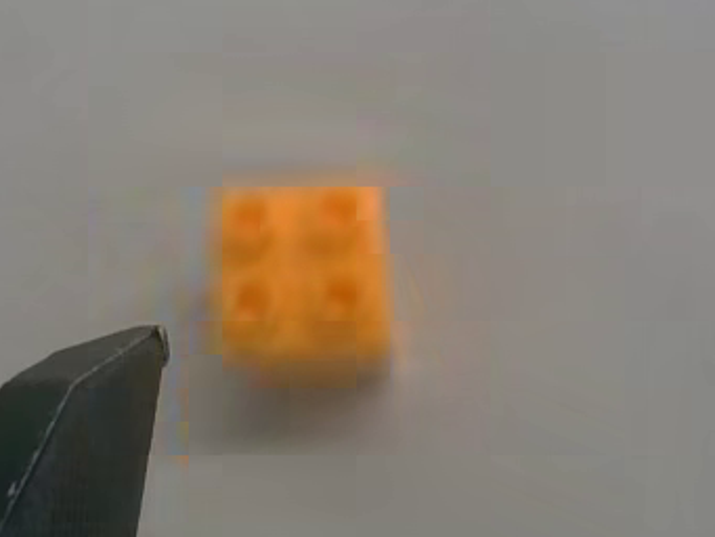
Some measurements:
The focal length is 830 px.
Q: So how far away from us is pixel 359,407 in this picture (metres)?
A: Approx. 0.160 metres
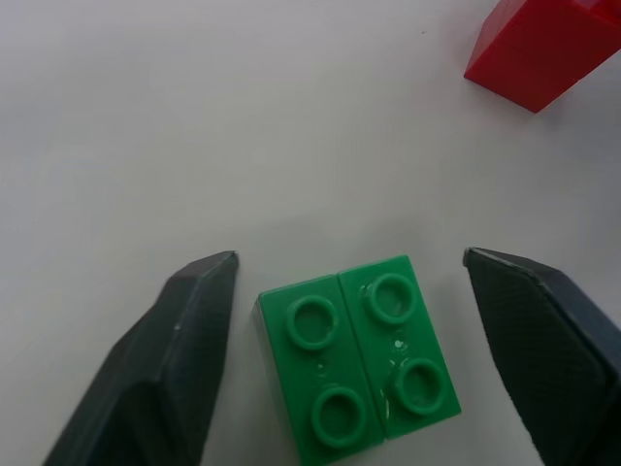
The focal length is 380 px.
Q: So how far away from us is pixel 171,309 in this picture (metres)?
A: Approx. 0.067 metres
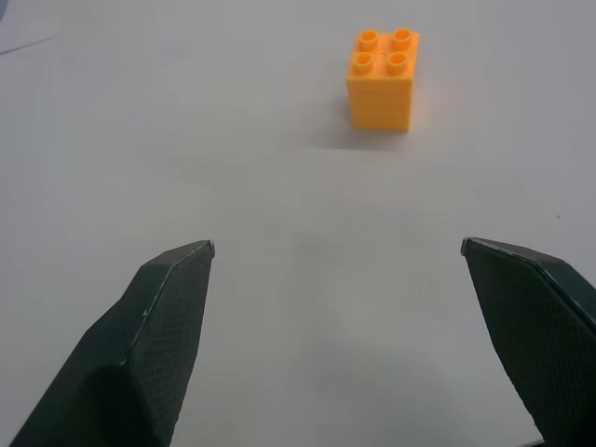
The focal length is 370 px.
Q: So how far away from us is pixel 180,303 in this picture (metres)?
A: Approx. 0.074 metres
